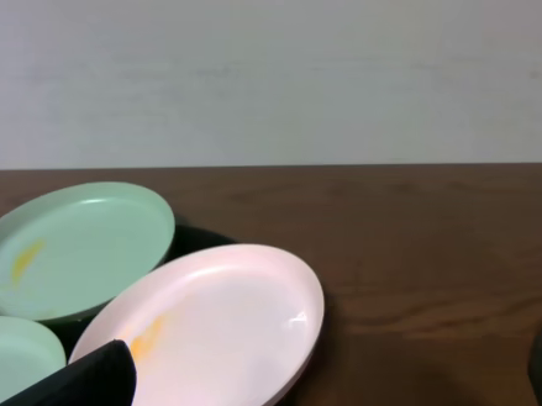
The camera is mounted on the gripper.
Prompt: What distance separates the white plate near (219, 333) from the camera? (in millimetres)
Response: 305mm

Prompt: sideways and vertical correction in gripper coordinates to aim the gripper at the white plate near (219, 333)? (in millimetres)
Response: left: 78mm; down: 134mm

